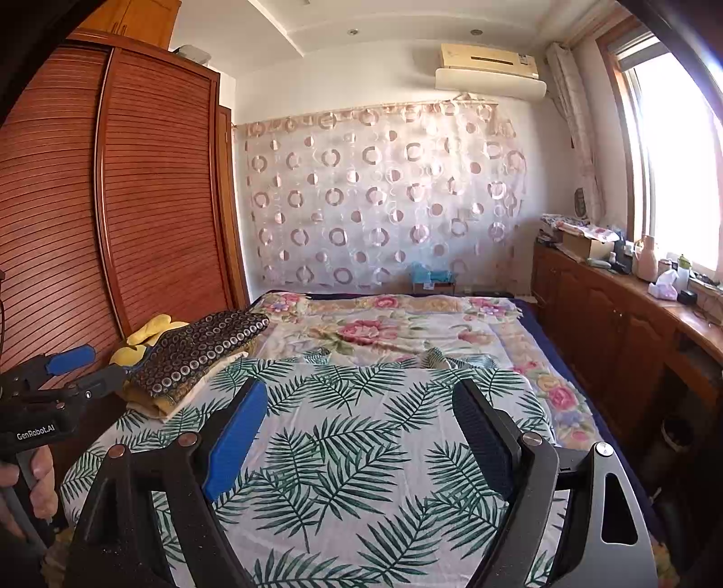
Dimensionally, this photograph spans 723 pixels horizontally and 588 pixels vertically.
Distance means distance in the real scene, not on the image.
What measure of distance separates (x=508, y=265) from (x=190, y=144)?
2061 millimetres

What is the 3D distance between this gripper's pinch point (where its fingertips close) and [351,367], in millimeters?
344

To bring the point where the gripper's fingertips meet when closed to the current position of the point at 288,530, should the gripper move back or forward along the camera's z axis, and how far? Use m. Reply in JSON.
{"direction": "forward", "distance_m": 0.071}

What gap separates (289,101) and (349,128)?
55.2 centimetres

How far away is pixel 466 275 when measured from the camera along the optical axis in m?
1.93

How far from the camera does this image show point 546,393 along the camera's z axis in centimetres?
65.4

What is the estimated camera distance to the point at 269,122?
5.745ft

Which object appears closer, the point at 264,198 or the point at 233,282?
the point at 233,282

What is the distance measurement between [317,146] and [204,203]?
3.454 feet

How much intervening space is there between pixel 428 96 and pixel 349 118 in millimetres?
589

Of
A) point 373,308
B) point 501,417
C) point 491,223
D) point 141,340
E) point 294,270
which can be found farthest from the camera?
point 294,270

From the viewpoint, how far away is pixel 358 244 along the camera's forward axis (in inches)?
79.06

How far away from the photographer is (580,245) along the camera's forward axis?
1196mm

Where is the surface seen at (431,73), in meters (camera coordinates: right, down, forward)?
(0.485, -1.662, 1.445)

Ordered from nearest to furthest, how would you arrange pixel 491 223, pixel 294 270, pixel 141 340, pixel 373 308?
1. pixel 141 340
2. pixel 373 308
3. pixel 491 223
4. pixel 294 270

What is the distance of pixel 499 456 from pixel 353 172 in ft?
6.63

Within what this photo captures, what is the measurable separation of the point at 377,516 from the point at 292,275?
2103mm

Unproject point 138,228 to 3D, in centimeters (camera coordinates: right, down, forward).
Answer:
(-78.7, -28.2, 73.2)

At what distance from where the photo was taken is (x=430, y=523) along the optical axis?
0.665 ft

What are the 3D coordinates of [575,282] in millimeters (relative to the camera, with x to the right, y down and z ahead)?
(1178, -148, 1252)

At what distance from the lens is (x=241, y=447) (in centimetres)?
9.0

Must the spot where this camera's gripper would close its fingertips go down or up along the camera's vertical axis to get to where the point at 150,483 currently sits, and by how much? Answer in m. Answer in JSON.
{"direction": "down", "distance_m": 0.019}

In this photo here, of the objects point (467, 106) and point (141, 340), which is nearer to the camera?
point (141, 340)

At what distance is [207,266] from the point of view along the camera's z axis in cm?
115.7

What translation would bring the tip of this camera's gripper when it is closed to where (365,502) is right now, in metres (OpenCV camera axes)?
(0.001, 0.155, 0.105)

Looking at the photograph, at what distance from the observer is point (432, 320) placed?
118.2 cm

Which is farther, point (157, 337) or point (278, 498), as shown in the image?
point (157, 337)
